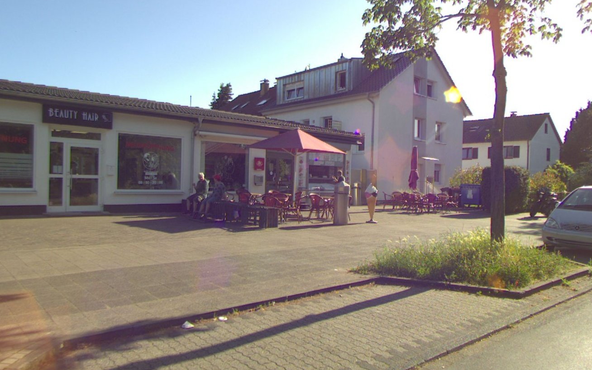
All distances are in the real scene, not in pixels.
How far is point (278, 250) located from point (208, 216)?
592 cm

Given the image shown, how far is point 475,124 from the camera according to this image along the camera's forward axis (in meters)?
53.7

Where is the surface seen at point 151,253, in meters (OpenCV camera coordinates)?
(-2.54, 1.16, 7.76)

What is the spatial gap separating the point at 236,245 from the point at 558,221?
7.80 metres

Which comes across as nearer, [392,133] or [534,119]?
[392,133]

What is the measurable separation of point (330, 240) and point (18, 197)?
8793 millimetres

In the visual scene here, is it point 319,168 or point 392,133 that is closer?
point 319,168

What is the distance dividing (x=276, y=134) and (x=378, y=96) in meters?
12.9

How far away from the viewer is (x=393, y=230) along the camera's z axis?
12.6 meters

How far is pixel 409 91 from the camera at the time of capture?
93.3 feet

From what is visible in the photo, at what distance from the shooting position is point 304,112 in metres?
31.3

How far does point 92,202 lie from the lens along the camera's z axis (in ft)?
47.5

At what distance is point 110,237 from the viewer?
371 inches

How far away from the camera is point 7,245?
8066mm

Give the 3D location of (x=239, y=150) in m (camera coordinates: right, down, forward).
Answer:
(-2.37, -1.38, 18.69)

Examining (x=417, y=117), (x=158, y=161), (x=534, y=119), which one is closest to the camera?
(x=158, y=161)

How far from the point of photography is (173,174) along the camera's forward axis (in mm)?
16411

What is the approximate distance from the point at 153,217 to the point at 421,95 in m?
21.2

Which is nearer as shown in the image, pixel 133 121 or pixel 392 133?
pixel 133 121

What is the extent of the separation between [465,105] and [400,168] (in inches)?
354

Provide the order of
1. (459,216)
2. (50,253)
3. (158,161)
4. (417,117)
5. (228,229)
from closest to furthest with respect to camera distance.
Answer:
(50,253), (228,229), (158,161), (459,216), (417,117)

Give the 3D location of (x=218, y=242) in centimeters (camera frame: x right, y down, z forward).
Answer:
(-161, 115, 922)

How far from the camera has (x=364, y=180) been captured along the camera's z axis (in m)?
25.7
